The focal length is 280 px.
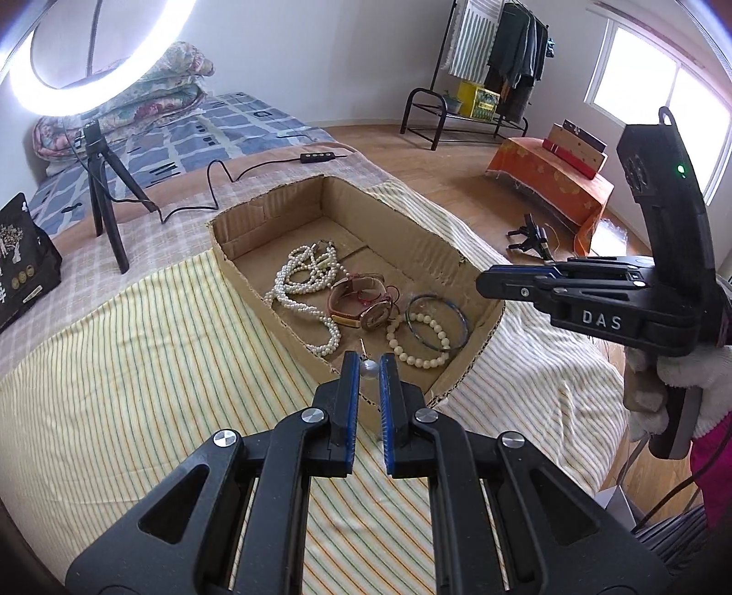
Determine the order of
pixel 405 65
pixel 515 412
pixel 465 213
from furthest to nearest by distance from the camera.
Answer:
1. pixel 405 65
2. pixel 465 213
3. pixel 515 412

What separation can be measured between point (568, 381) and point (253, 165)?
60.3cm

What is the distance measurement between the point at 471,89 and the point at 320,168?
1870 millimetres

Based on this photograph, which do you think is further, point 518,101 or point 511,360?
point 518,101

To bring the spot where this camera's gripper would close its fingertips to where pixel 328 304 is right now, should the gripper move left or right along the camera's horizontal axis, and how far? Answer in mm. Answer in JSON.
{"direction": "left", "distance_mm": 35}

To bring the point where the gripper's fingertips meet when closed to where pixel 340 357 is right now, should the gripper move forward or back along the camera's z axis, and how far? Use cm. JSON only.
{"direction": "forward", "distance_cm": 10.7}

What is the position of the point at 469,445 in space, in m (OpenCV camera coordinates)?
(0.027, 0.041, 0.062)

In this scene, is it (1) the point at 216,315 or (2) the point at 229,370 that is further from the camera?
(1) the point at 216,315

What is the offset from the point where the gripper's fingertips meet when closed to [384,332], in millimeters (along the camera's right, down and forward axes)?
(16, 6, 129)

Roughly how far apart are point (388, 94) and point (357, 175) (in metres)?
1.747

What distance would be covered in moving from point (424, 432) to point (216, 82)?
1682 millimetres

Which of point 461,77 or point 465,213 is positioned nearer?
point 465,213

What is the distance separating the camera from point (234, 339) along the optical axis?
23.3 cm

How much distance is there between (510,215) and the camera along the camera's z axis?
1240mm

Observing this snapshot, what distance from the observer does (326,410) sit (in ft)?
0.271

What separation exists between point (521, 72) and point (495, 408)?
2.286 meters

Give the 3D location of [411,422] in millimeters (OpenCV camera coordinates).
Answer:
(13, 39, 76)

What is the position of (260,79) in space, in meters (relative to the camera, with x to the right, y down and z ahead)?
(-0.595, -1.161, 1.164)

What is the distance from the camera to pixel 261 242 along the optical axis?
31.0cm

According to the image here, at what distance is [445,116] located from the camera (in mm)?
1478

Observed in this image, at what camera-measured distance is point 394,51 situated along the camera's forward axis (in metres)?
1.443

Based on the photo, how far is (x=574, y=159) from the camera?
126.7 centimetres

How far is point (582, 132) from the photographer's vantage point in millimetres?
1187

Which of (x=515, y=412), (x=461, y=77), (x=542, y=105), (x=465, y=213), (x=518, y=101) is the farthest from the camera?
(x=542, y=105)

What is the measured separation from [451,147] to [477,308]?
188.8 cm

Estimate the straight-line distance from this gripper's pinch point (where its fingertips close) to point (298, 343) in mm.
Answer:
71

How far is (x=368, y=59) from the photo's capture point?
4.624ft
